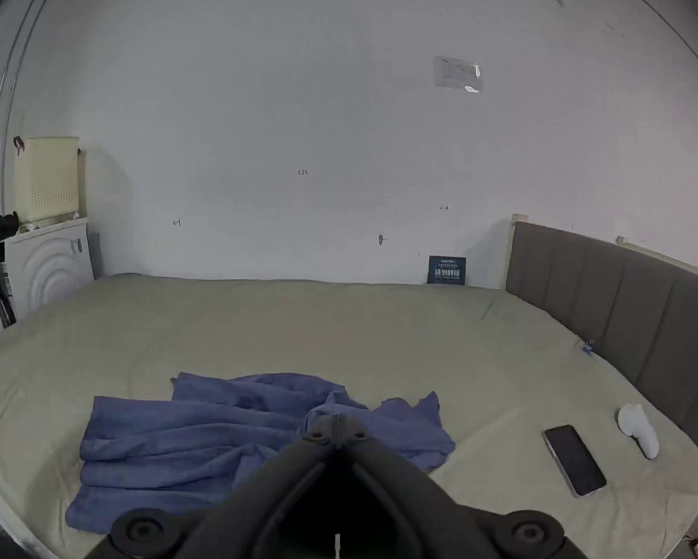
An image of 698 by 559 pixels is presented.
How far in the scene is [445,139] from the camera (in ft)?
3.485

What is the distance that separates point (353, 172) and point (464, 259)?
61.6 centimetres

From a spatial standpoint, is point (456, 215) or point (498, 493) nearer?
point (498, 493)

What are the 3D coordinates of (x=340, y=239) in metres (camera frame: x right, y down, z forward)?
(-0.038, -0.170, 1.193)

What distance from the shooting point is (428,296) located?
3.350 feet

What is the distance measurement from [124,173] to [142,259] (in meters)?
0.491

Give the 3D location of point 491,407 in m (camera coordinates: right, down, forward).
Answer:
(0.260, 0.227, 0.429)

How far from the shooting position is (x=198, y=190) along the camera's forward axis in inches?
45.08

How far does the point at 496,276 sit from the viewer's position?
120.4 cm

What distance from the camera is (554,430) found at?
1.146ft

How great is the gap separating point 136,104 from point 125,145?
0.755ft

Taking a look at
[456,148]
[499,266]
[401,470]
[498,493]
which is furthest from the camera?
[499,266]

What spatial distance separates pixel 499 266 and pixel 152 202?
1725mm

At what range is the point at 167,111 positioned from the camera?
1.034 metres

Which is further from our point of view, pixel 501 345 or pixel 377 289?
pixel 377 289

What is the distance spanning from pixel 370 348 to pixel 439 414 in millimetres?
251

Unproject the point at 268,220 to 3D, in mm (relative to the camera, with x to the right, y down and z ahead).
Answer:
(-351, -262, 1176)

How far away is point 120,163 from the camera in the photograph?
43.42 inches

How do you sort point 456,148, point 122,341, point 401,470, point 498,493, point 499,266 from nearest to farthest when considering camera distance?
point 401,470
point 498,493
point 122,341
point 456,148
point 499,266

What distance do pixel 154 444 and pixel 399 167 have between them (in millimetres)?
1184

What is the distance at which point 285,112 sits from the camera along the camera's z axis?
1.048 meters

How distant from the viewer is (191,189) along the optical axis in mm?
1144

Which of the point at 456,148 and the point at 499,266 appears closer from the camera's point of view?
the point at 456,148
